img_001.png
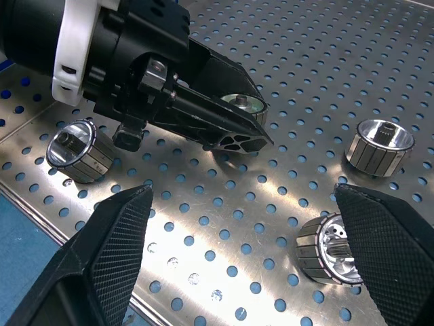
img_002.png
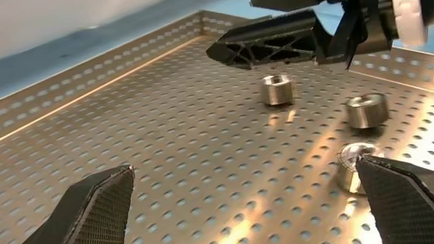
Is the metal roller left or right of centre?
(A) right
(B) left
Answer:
(A) right
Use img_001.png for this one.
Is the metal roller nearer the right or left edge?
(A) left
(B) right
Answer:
(A) left
